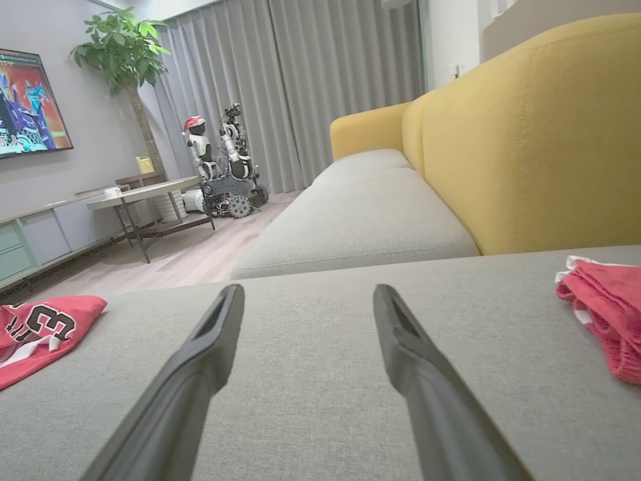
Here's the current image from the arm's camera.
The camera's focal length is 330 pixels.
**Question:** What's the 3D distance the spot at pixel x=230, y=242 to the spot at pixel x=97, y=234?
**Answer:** 1.08 m

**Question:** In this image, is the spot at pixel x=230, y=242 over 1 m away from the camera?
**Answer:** yes

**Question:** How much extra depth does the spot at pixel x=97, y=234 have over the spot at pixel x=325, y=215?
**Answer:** 1.50 m

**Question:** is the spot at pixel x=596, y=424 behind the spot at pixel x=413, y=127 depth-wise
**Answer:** no

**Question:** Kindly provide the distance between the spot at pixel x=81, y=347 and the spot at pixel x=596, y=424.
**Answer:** 0.56 m

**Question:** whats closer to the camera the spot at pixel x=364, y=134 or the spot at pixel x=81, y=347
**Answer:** the spot at pixel x=81, y=347

